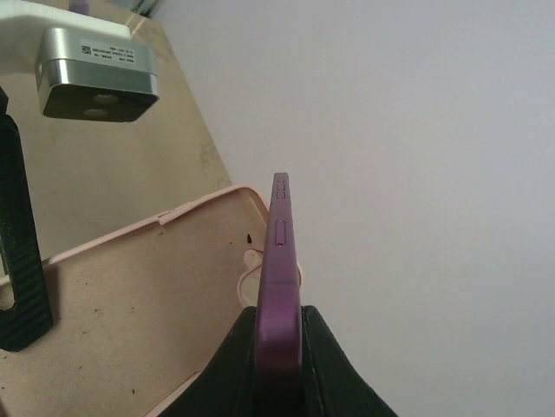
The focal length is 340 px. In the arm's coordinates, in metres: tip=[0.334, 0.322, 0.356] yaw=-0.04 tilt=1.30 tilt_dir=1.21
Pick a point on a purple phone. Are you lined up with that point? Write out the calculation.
Purple phone: pixel (278, 347)
Where the gripper would land if lowered straight down: (124, 375)
Error right in the image ≈ -0.020 m, after correcting for the viewing angle (in raw pixels, the point is right of the landing spot)
Error up in the image ≈ -0.015 m, after correcting for the viewing angle (in raw pixels, the point is above the landing spot)
Image right, in the arm's axes = (cos(yaw), sin(yaw)) = (cos(-0.04), sin(-0.04)) = (0.999, -0.040)
Image up, in the arm's axes = (-sin(yaw), cos(yaw)) = (0.040, 0.999)
Move = error right * image right + error up * image up = -0.020 * (0.999, -0.040) + (-0.015) * (0.040, 0.999) = (-0.021, -0.014) m
Goal = tip + move = (0.334, 0.322) + (-0.021, -0.014) = (0.313, 0.308) m
Distance to move = sqrt((-0.021)^2 + (-0.014)^2) = 0.025 m
Lined up (within 0.02 m)? 0.025 >= 0.02, so no
